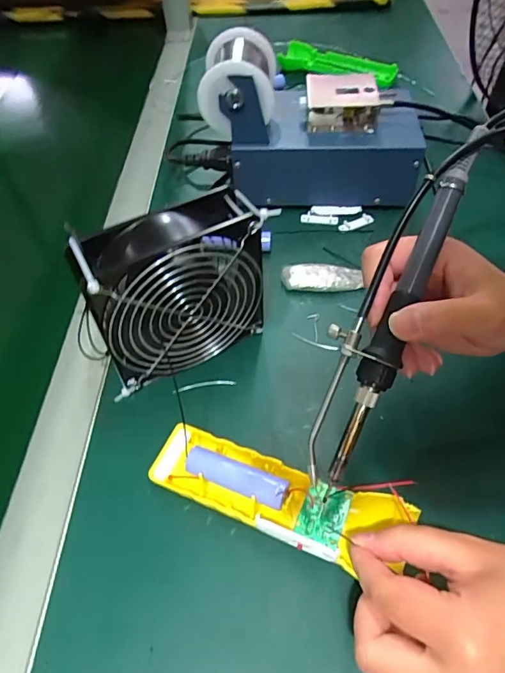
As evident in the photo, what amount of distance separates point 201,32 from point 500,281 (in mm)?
726

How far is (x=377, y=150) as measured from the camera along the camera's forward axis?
0.426 m

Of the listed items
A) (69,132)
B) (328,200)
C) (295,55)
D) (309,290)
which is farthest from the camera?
(69,132)

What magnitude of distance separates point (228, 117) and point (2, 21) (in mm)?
682

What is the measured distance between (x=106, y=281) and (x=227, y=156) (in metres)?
0.233

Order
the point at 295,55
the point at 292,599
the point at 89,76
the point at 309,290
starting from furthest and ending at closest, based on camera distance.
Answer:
the point at 89,76 > the point at 295,55 > the point at 309,290 > the point at 292,599

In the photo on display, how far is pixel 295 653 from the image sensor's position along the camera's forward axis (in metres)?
0.260

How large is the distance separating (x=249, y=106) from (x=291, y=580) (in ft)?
1.201

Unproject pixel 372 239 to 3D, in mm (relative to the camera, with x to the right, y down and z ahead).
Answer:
(117, -95, 459)

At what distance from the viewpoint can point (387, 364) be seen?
244 millimetres

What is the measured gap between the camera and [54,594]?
0.284 meters

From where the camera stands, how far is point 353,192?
461 mm

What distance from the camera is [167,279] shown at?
294 mm

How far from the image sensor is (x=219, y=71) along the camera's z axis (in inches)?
15.04

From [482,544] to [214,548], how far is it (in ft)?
0.508

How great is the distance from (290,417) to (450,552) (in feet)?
0.474

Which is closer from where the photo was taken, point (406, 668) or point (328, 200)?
point (406, 668)

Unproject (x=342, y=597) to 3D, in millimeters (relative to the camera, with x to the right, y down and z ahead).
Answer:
(52, 151, 271)

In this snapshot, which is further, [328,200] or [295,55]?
[295,55]

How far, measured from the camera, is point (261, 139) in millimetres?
427

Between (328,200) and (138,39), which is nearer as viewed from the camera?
(328,200)

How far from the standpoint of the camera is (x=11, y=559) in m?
0.294

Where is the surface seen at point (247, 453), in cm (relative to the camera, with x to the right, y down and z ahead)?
(-0.4, 7.7, 30.9)
